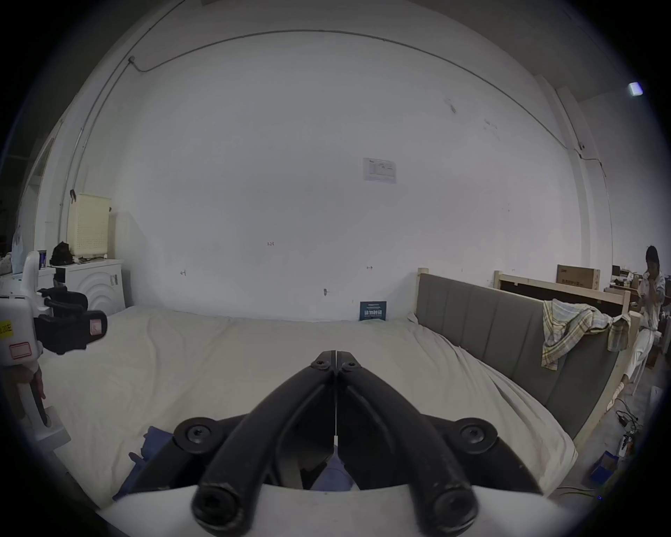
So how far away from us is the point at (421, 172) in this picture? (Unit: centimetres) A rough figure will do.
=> The camera is 121 cm from the point at (421, 172).
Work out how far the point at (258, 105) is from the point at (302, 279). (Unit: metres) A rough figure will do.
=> 1.29 m or so.
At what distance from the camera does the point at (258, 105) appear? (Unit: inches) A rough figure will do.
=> Approximately 41 in.
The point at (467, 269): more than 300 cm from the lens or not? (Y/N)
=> N
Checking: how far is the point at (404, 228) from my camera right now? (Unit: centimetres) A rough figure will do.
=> Maybe 123 cm.
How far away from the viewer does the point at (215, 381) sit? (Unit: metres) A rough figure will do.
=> Roughly 0.49 m.
